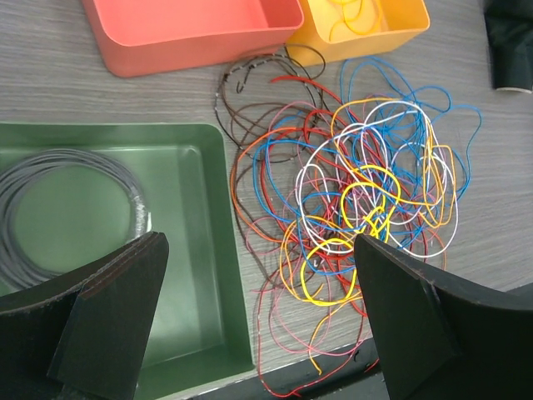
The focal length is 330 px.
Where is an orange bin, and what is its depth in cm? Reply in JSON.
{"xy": [146, 47], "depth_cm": 25.0}
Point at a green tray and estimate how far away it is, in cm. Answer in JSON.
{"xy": [72, 220], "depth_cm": 26.1}
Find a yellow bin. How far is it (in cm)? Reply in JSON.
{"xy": [356, 28], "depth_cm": 42.3}
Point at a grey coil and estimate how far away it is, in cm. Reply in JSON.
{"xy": [21, 272], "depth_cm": 23.6}
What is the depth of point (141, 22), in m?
0.301
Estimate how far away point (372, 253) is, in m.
0.126
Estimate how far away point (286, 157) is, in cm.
35.6
